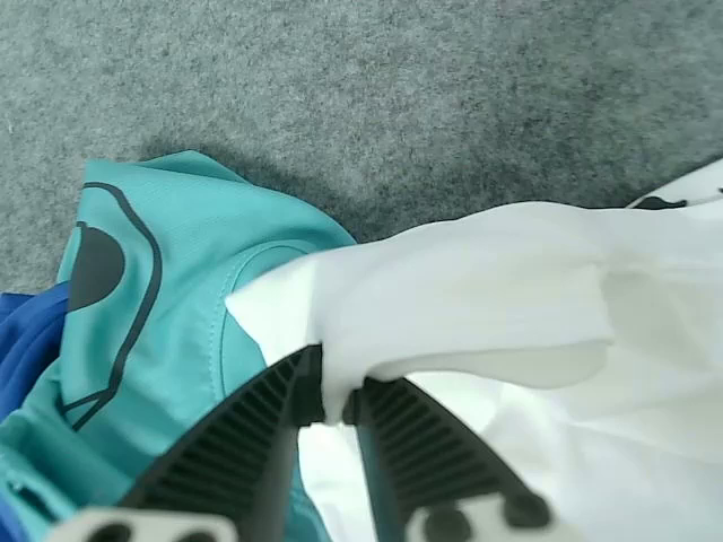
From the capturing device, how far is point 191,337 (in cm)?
20.5

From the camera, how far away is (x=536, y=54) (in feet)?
0.77

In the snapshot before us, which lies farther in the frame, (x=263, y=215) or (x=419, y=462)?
(x=263, y=215)

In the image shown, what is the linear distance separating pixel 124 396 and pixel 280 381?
0.368ft

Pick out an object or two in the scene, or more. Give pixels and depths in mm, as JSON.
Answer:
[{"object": "teal shirt", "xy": [159, 306], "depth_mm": 213}]

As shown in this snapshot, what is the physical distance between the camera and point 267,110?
0.26 metres

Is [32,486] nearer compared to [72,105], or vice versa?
[32,486]

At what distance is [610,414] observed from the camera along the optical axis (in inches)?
7.08

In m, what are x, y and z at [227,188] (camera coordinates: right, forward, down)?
(-0.059, 0.228, -0.037)

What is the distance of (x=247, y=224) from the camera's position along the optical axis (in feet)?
0.74

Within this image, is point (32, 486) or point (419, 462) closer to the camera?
point (419, 462)

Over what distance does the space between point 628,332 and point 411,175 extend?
0.381 feet

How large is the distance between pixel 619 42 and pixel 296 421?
219mm

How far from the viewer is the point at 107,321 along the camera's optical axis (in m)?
0.20

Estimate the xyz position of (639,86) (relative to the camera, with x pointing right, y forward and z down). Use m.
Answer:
(0.122, 0.223, -0.081)

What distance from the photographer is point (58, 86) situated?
299 mm

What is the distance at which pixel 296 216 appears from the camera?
0.23 meters

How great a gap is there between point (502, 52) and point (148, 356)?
0.21m
